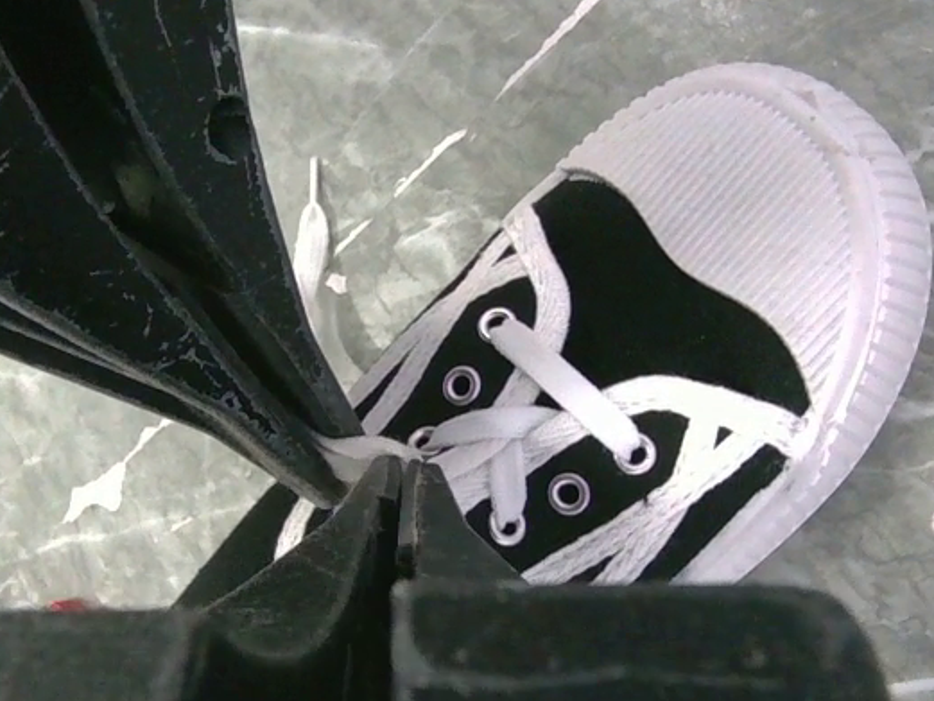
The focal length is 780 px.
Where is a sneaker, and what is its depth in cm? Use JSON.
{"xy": [644, 377], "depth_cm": 16.0}
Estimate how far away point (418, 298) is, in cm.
23.9
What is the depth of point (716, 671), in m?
0.031
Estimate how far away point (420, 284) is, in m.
0.239
